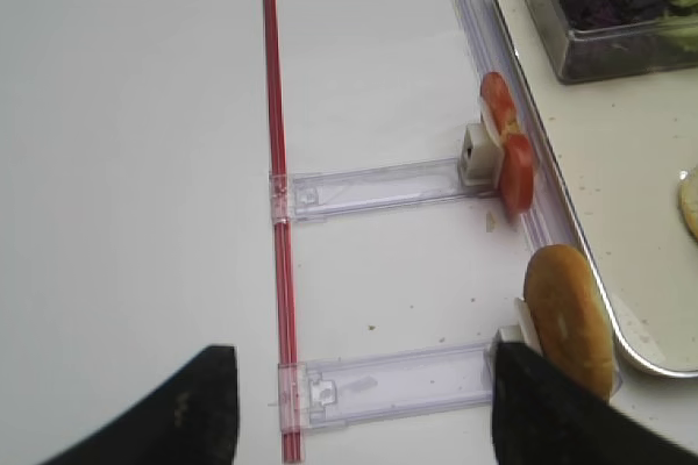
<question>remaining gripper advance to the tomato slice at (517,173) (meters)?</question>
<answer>0.225 meters.</answer>
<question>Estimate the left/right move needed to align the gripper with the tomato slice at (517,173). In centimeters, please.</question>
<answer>9.2 centimeters to the right.</answer>
